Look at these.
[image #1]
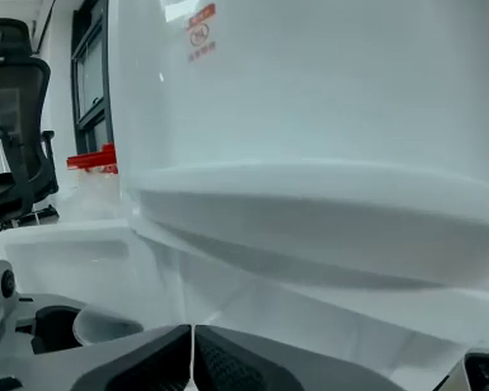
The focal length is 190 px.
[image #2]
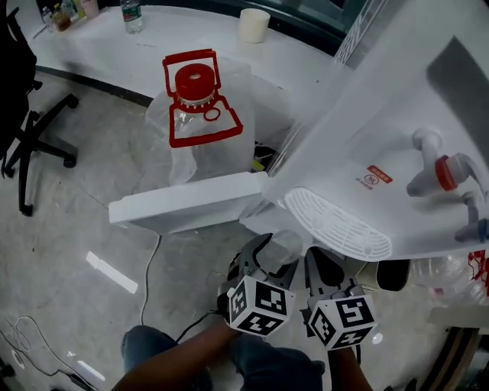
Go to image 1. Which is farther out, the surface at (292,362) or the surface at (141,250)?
The surface at (141,250).
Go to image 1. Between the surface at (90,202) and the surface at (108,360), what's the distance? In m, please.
Approximately 0.276 m.
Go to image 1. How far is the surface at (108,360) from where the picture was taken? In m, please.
Approximately 0.042 m.
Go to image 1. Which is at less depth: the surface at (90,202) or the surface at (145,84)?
The surface at (145,84).
